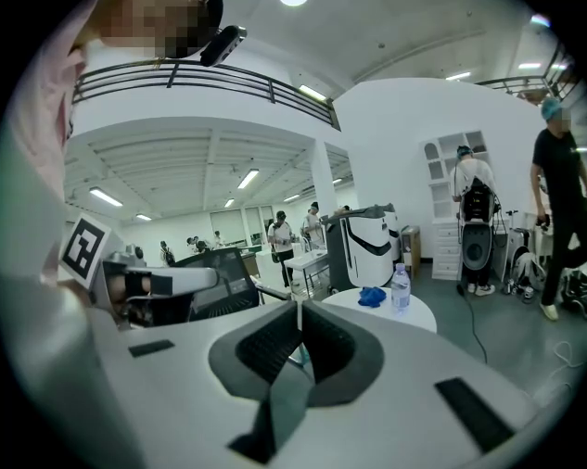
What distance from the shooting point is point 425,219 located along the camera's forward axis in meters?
1.622

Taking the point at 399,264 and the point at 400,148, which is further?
the point at 400,148

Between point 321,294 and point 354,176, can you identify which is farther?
point 354,176

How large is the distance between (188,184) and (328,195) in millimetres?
3409

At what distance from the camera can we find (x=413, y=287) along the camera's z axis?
1.302 m

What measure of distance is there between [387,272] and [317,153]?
1964 mm

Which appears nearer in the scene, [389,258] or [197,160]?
[389,258]

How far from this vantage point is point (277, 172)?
370.1 centimetres

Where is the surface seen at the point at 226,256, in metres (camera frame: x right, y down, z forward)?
(-0.473, 0.155, 0.934)

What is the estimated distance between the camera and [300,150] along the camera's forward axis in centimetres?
276.6

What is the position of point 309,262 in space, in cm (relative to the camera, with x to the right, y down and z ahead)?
(21.0, 38.0, 183.5)

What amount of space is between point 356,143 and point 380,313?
115.24 inches

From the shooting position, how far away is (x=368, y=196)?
2346 millimetres

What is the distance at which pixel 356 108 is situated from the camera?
6.671 feet

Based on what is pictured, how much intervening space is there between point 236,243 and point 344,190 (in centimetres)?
477.3

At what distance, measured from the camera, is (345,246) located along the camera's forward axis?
4.671 feet

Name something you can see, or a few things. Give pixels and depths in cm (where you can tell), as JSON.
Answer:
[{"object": "blue cloth", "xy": [371, 296], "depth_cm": 51.5}, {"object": "water bottle", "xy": [400, 287]}]

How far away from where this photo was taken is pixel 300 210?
6.309m
